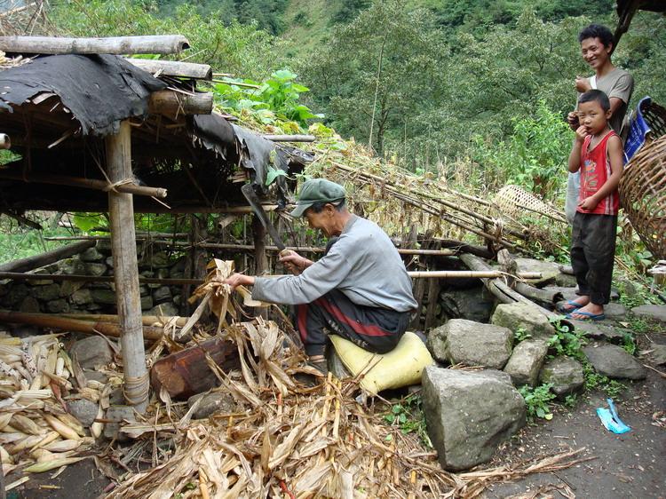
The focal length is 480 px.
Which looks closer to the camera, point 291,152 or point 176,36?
point 176,36

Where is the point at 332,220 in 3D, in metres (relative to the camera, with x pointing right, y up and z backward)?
(0.00, 0.20, -3.25)

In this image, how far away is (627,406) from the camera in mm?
3115

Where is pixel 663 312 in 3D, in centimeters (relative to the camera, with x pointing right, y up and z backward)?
(288, -55, -419)

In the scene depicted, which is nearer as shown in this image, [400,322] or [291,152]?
[400,322]

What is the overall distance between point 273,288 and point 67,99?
1.56m

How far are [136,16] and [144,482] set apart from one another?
12.1 metres

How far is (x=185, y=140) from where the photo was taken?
3.79 metres

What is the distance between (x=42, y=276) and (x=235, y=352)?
120 inches

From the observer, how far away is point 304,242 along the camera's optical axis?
5.82 metres

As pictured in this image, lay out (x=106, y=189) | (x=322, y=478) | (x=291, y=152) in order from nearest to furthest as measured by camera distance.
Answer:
1. (x=322, y=478)
2. (x=106, y=189)
3. (x=291, y=152)

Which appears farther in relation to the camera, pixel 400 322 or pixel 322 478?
pixel 400 322

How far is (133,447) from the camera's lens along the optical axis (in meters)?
3.09

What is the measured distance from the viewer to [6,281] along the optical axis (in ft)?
17.9

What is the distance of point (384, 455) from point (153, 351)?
214cm

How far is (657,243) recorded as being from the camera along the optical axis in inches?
99.7

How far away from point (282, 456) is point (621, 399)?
7.44 ft

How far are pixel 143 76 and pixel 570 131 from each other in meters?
9.05

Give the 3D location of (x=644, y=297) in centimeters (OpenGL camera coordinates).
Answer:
(304, -46, -468)

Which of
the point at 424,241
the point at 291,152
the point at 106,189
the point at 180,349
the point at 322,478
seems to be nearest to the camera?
the point at 322,478

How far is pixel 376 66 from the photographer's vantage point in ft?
52.1

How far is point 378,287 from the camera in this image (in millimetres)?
3227

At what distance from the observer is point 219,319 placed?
3365mm
